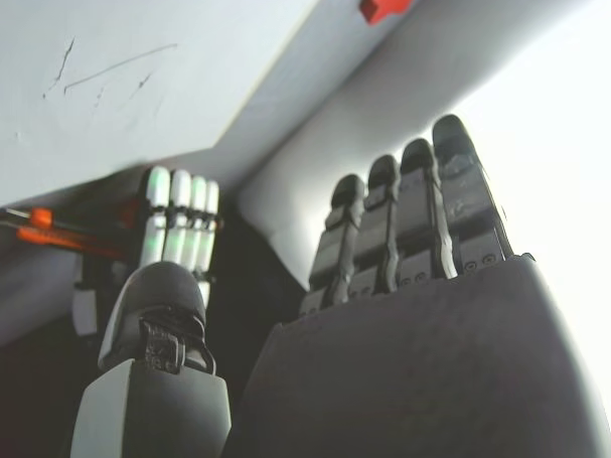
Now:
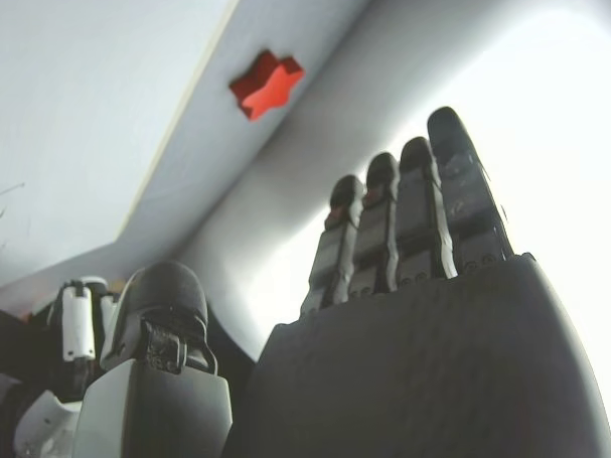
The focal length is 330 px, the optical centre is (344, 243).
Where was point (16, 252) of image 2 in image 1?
[141, 131]
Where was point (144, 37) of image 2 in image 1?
out of view
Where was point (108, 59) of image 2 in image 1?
out of view
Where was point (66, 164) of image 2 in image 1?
[215, 32]
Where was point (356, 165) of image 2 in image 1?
[456, 94]
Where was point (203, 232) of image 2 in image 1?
[275, 160]
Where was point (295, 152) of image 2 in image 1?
[389, 77]
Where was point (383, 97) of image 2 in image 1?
[503, 16]
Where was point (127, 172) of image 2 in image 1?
[252, 62]
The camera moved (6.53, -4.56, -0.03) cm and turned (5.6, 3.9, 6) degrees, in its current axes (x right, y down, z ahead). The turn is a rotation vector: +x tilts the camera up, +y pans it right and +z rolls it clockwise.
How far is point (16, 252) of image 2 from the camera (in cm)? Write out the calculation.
Same point in image 1: (141, 131)
Lens distortion: too large to triangulate
Estimated depth ≈ 22.5 cm
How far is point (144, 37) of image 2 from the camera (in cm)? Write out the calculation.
Same point in image 1: out of view, so can't triangulate
Estimated depth ≈ 15.7 cm
